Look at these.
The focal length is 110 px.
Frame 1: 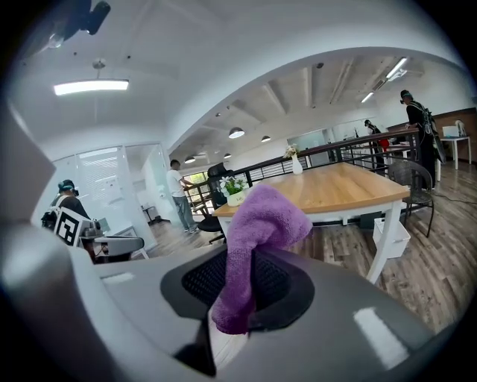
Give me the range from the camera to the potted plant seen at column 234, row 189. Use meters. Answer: 0.710m.
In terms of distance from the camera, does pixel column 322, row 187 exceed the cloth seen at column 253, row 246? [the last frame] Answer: Yes.
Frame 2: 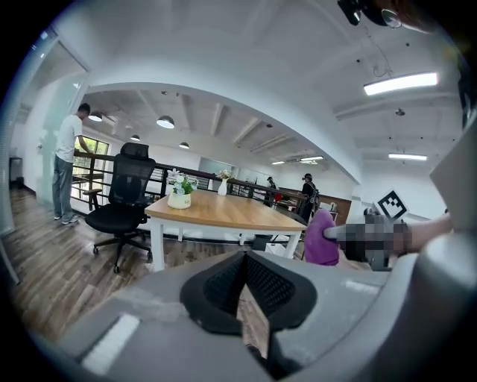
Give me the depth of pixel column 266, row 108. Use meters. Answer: 1.599m.
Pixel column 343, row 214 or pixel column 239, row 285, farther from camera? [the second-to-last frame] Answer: Pixel column 343, row 214.
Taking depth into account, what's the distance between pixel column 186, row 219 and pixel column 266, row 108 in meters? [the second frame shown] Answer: 2.015m.
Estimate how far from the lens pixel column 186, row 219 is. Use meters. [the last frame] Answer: 0.481m.
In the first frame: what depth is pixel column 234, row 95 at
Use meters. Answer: 1.498m.
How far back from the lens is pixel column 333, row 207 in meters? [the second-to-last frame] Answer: 0.351m.
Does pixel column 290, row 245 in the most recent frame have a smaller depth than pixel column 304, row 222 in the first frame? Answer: No.
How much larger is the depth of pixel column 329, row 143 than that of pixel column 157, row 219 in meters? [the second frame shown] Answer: 1.786m.
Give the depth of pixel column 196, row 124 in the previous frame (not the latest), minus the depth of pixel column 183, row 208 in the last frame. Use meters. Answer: 1.480m.
